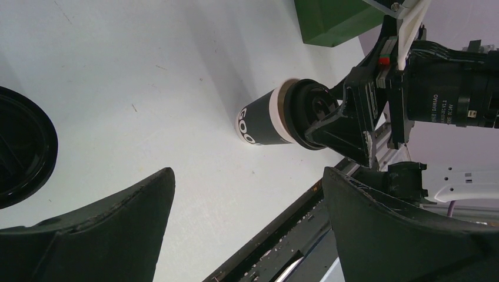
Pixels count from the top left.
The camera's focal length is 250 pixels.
Input: Seen from the reverse side of a transparent slide of this photo, which side of the green block at [335, 20] is the black lid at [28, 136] on: right or left?
Output: Right
Input: If detections are sorted by top-left-origin y in ascending order, which comes first, the black lid or the green block at [335, 20]?
Output: The green block
Input: A person faces the camera. To push the black lid toward the green block at [335, 20], which way should they slide it, their left or right?
Output: Left
Input: Stretching a string straight from the camera to each, which of the black lid or the green block at [335, 20] needs more string?
Output: The green block
